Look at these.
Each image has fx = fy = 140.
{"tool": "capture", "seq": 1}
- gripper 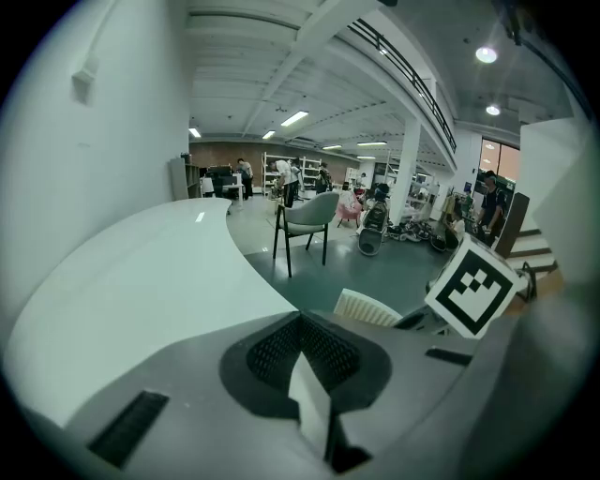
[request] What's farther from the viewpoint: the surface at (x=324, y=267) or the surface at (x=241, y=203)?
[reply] The surface at (x=241, y=203) is the more distant one.
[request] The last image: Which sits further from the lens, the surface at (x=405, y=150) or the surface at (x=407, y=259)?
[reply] The surface at (x=405, y=150).
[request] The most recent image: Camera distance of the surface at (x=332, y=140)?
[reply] The depth is 4.90 meters.
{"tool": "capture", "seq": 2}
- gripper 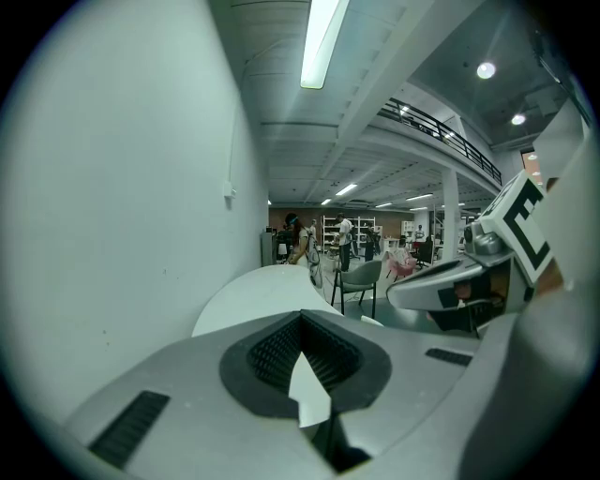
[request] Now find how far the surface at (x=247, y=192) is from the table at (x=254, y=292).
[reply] Looks like 0.93 meters.
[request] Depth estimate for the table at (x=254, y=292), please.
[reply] Approximately 0.74 meters.
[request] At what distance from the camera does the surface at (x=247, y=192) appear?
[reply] That's 1.26 meters.
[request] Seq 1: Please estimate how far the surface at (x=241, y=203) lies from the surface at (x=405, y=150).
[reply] 4.31 meters
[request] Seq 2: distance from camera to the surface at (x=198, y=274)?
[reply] I'd estimate 0.53 meters.
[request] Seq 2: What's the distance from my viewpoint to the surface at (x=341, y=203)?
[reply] Approximately 5.08 meters.
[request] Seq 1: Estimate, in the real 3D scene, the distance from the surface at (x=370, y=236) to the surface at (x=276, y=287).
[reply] I get 1.49 meters.
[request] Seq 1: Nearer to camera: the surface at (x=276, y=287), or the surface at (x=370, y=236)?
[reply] The surface at (x=276, y=287) sits closer.
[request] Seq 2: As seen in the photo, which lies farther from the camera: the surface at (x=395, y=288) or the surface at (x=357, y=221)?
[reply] The surface at (x=357, y=221), by depth.
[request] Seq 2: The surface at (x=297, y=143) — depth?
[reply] The surface at (x=297, y=143) sits about 2.21 meters away.
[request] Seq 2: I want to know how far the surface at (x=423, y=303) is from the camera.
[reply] About 0.11 meters.
